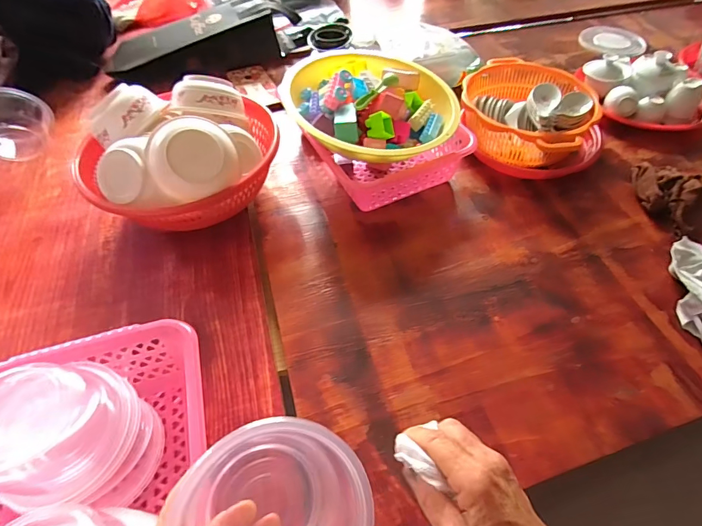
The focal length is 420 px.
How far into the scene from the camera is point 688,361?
452 millimetres

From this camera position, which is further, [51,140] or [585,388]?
[51,140]

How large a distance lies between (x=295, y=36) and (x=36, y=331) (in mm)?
770

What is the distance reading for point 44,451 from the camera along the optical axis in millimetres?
360

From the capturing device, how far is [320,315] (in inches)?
20.40

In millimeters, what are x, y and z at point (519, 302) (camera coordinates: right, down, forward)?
(213, 50, 511)

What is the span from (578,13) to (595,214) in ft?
2.289

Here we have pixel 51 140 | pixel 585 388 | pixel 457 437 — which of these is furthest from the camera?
pixel 51 140

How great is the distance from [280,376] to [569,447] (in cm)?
31.5

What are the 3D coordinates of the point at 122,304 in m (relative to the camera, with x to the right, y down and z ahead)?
(-0.282, 0.052, 0.554)

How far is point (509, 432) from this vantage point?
41.4 centimetres

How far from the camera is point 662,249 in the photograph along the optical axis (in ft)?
1.732

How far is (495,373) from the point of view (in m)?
0.455

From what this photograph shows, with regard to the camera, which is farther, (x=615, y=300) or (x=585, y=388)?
(x=615, y=300)

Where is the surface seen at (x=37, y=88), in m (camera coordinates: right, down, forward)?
(-0.599, -0.337, 0.869)

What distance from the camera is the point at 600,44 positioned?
2.996 feet

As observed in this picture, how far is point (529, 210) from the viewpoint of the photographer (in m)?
0.594

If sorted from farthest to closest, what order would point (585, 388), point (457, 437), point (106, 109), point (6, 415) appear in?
point (106, 109), point (585, 388), point (6, 415), point (457, 437)

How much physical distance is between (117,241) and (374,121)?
1.292ft

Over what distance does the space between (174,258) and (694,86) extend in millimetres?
891

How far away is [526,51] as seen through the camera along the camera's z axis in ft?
3.066

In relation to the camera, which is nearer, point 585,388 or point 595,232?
point 585,388

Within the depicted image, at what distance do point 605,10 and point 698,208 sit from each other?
2.250 feet
